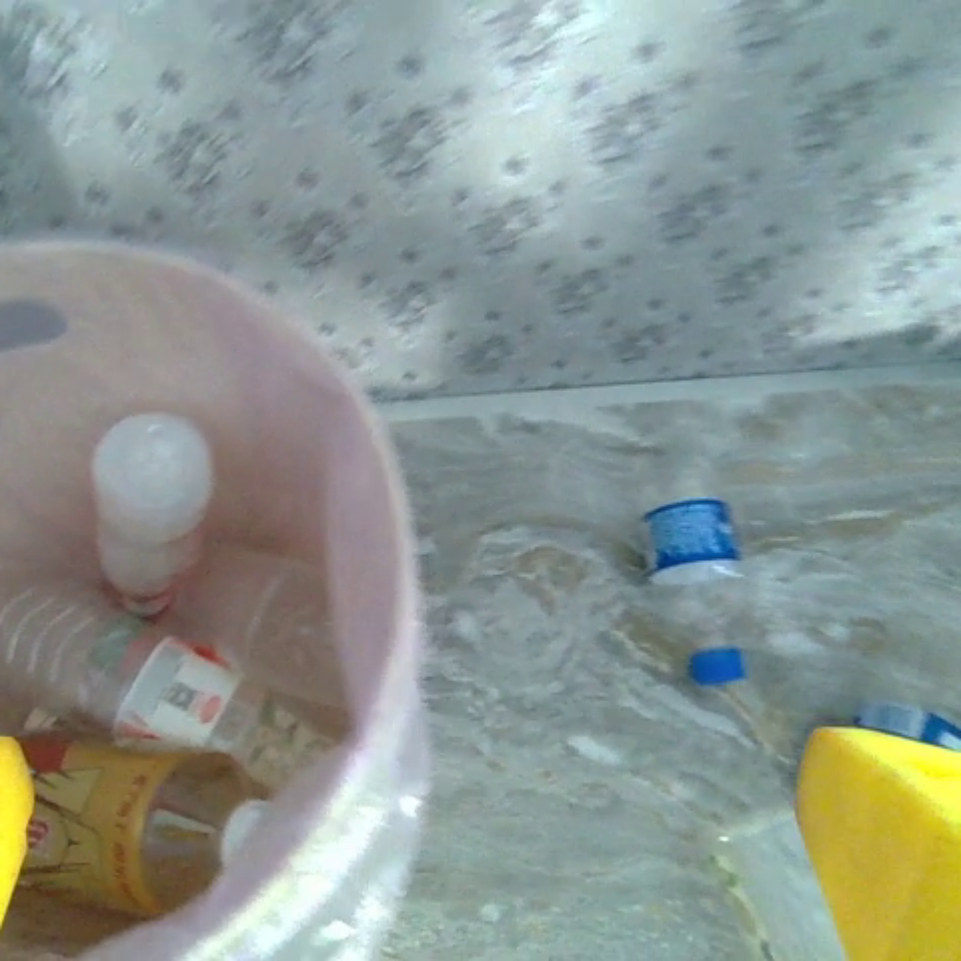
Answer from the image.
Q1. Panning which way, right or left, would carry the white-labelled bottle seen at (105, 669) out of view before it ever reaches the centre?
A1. right

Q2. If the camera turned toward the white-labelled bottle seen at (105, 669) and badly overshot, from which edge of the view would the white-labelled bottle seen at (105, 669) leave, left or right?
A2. right

